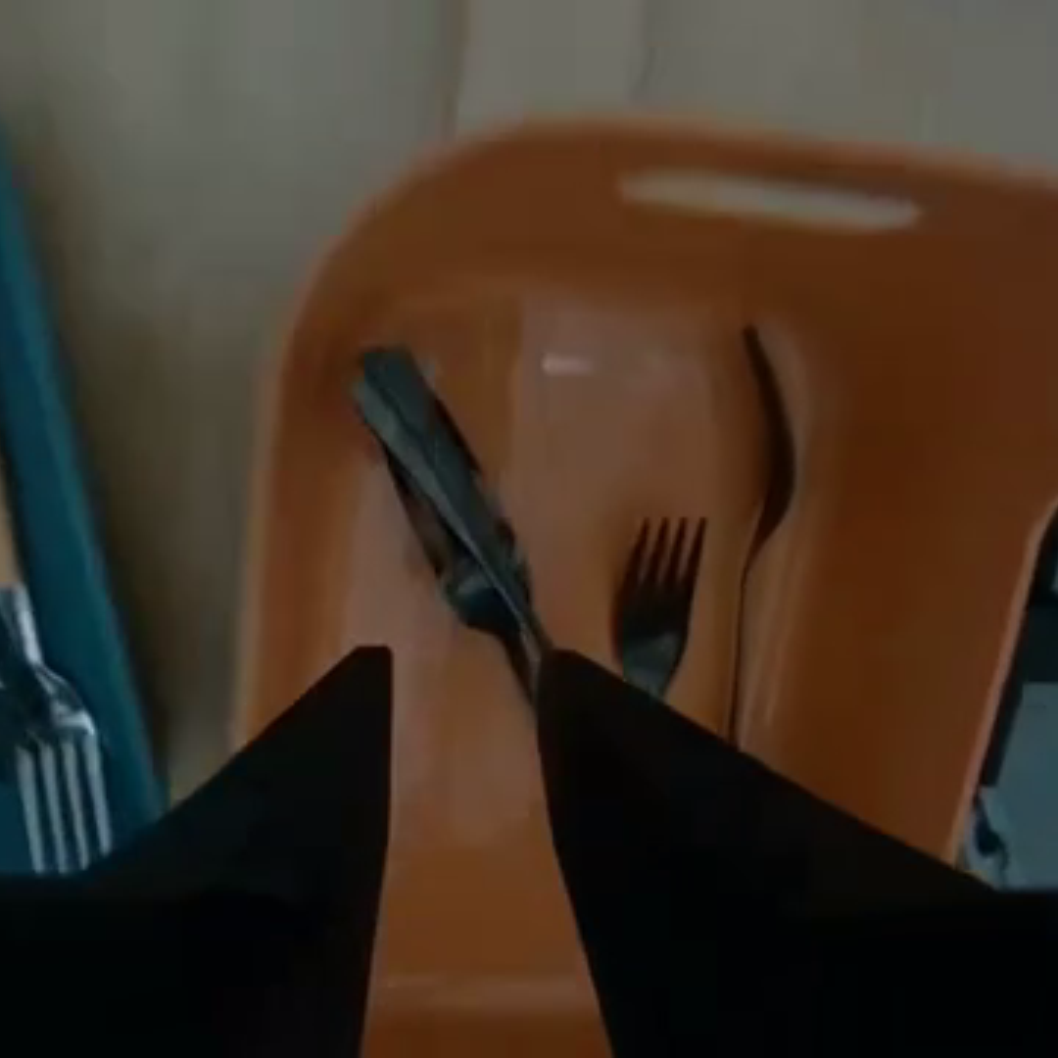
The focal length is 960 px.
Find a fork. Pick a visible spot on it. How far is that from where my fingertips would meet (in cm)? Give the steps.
Where the fingertips would meet: pixel (482, 704), depth ≈ 11.0 cm
Fork: pixel (653, 606), depth ≈ 29.6 cm
Forward = object depth - fingertip depth = 29.6 - 11.0 = 18.6 cm
Right of the fingertips ≈ 7.1 cm
Down from the fingertips ≈ 0.2 cm
Straight-line distance = sqrt(forward^2 + right^2 + down^2) = sqrt(18.6^2 + 7.1^2 + 0.2^2) = 19.9 cm
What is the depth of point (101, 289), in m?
0.258
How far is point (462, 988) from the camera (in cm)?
31.7
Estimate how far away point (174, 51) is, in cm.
24.5
